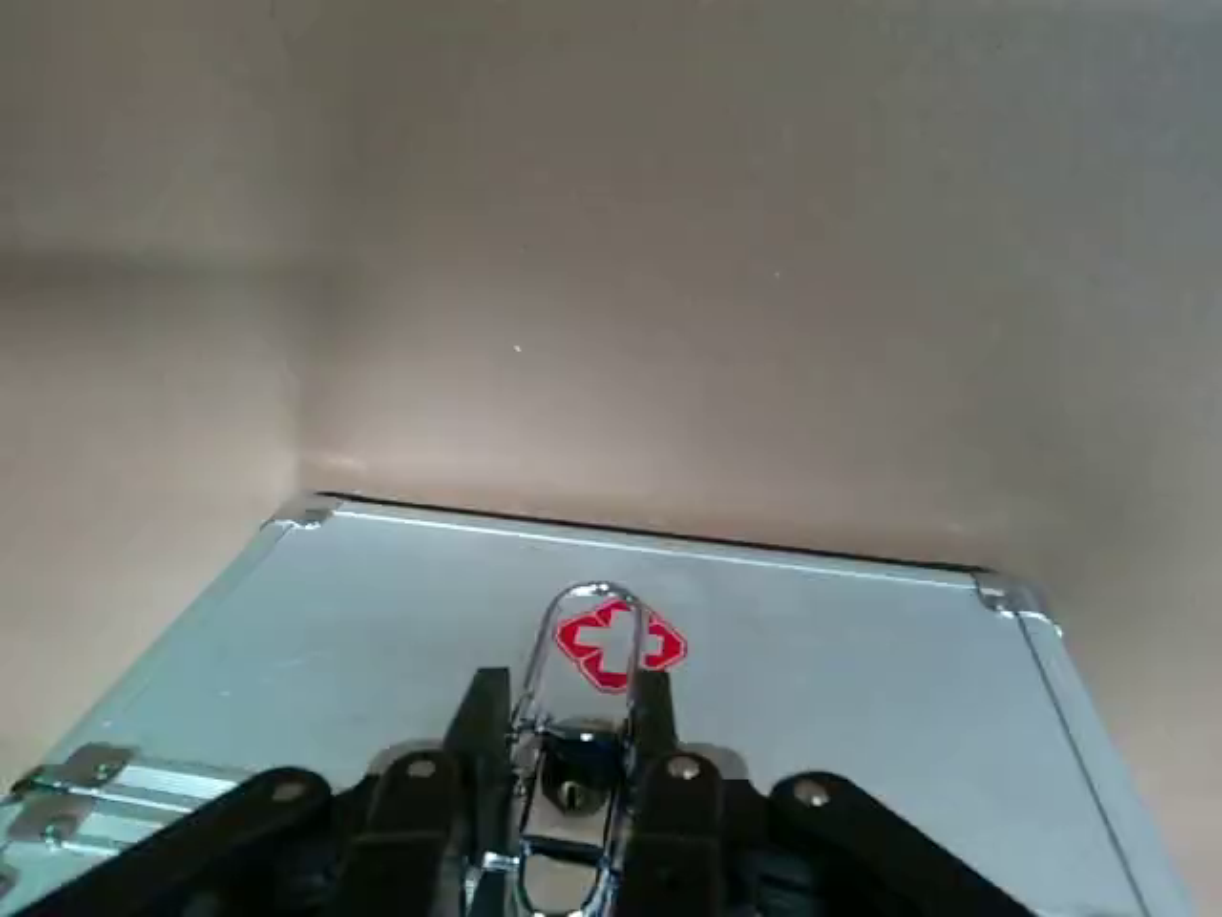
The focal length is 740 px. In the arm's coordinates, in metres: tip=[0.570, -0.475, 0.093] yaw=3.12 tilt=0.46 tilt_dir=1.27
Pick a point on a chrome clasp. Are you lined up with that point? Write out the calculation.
Chrome clasp: pixel (571, 751)
Where the gripper would land: (575, 709)
Error right in the picture ~ 0.001 m
Error up in the picture ~ 0.002 m
Picture right, in the arm's axes = (cos(yaw), sin(yaw)) = (cos(3.12), sin(3.12)) = (-1.000, 0.022)
Picture up, in the arm's axes = (-sin(yaw), cos(yaw)) = (-0.022, -1.000)
Move = error right * picture right + error up * picture up = 0.001 * (-1.000, 0.022) + 0.002 * (-0.022, -1.000) = (-0.001, -0.002) m
New position = tip + move = (0.570, -0.475) + (-0.001, -0.002) = (0.569, -0.477) m
Length of the move = sqrt((-0.001)**2 + (-0.002)**2) = 0.002 m
Lined up (within 0.02 m)? 0.002 < 0.02, so yes
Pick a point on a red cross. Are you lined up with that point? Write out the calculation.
Red cross: pixel (623, 648)
Where the gripper would land: (575, 709)
Error right in the picture ~ 0.005 m
Error up in the picture ~ -0.017 m (measured in the arm's xy plane; from this camera angle, the point appears above the landing spot)
Picture right, in the arm's axes = (cos(yaw), sin(yaw)) = (cos(3.12), sin(3.12)) = (-1.000, 0.022)
Picture up, in the arm's axes = (-sin(yaw), cos(yaw)) = (-0.022, -1.000)
Move = error right * picture right + error up * picture up = 0.005 * (-1.000, 0.022) + (-0.017) * (-0.022, -1.000) = (-0.005, 0.017) m
New position = tip + move = (0.570, -0.475) + (-0.005, 0.017) = (0.565, -0.458) m
Length of the move = sqrt((-0.005)**2 + 0.017**2) = 0.018 m
Lined up (within 0.02 m)? 0.018 < 0.02, so yes
